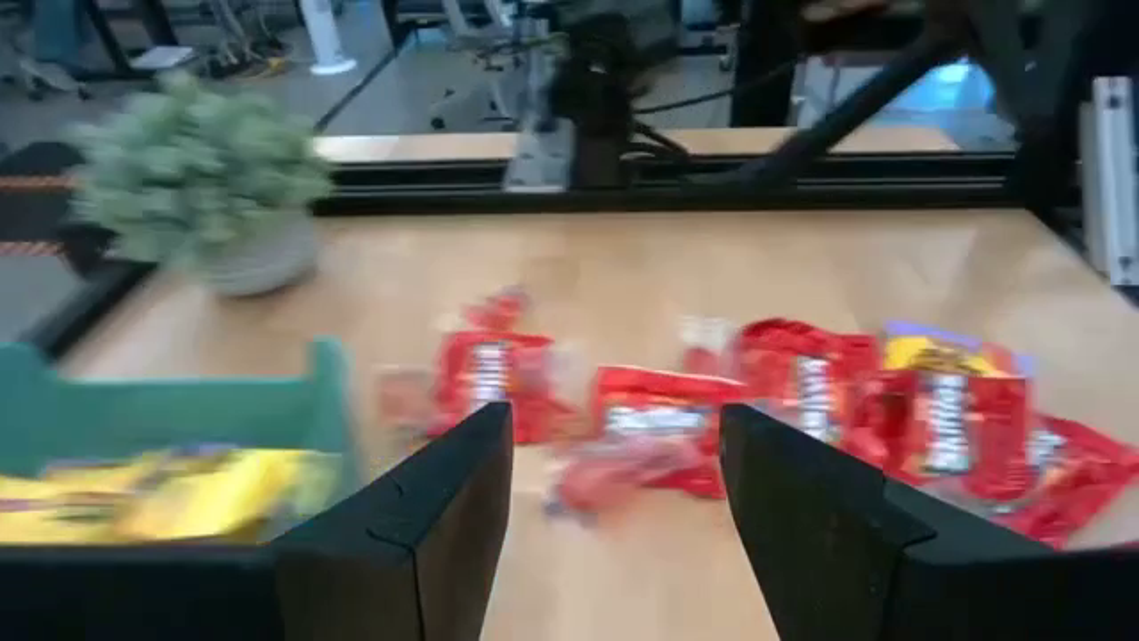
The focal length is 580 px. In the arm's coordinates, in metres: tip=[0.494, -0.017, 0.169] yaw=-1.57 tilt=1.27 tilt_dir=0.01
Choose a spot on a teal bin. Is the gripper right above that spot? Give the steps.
Teal bin: at (68, 419)
Going straight down, the gripper lands: below the picture
Gap right in the picture: about -0.280 m
Gap up in the picture: about 0.130 m
Picture right, in the arm's axes = (cos(yaw), sin(yaw)) = (cos(-1.57), sin(-1.57)) = (0.001, -1.000)
Picture up, in the arm's axes = (-sin(yaw), cos(yaw)) = (1.000, 0.001)
Move = gap right * picture right + gap up * picture up = -0.280 * (0.001, -1.000) + 0.130 * (1.000, 0.001) = (0.130, 0.280) m
Goal = tip + move = (0.494, -0.017) + (0.130, 0.280) = (0.624, 0.263) m
Distance to move = sqrt(0.130^2 + 0.280^2) = 0.309 m
Lined up (within 0.02 m)? 0.309 >= 0.02, so no
